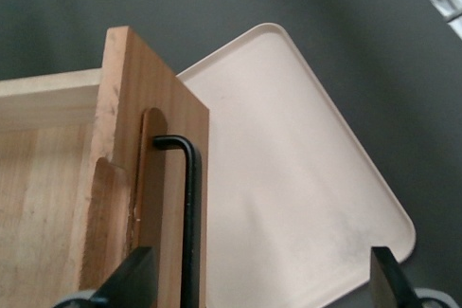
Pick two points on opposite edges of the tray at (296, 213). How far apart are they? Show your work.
Actual size ≈ 38.8 cm
Opposite edges: (189, 67), (329, 303)
Size in the image = √((329 - 189)² + (303 - 67)²) = 274 px
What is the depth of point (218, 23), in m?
0.59
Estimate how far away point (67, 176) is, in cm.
29.0
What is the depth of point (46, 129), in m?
0.31
